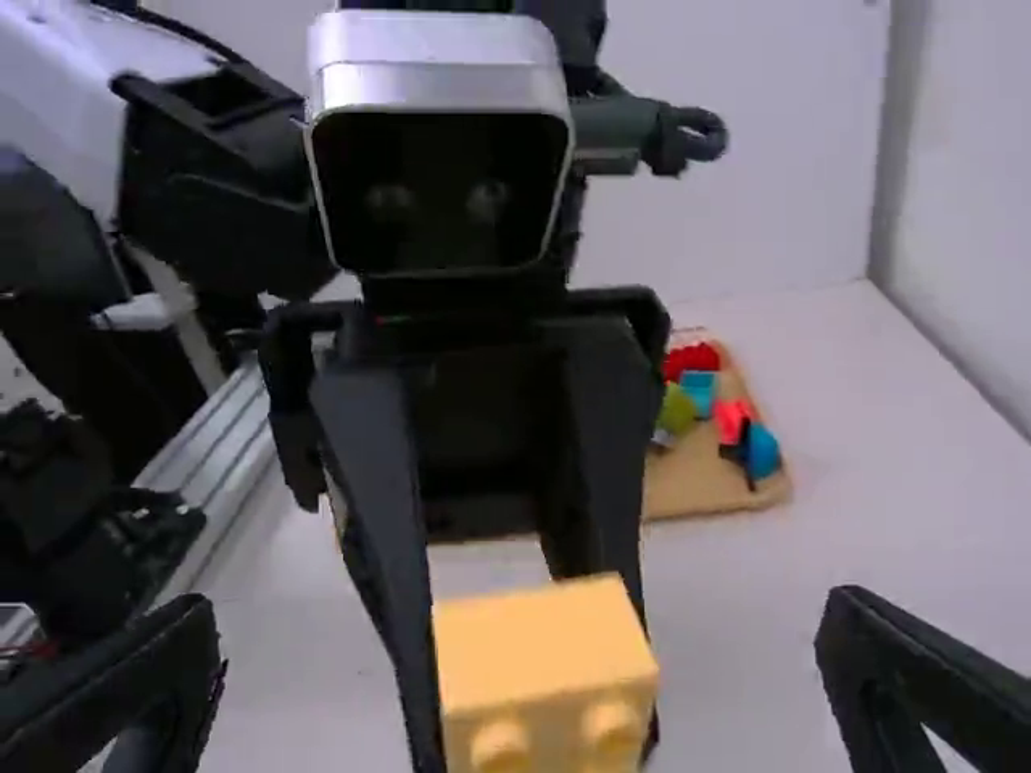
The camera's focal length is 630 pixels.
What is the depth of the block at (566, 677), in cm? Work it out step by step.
True size ~ 3.1 cm
Edge pixels: (439, 688), (658, 670)
Size in pixels = sqrt((658 - 439)**2 + (688 - 670)**2) = 220 px
Depth = focal length * true size / size in pixels = 630 * 3.1 / 220 = 8.9 cm
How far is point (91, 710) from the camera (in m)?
0.07
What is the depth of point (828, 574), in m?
0.42
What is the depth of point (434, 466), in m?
0.16
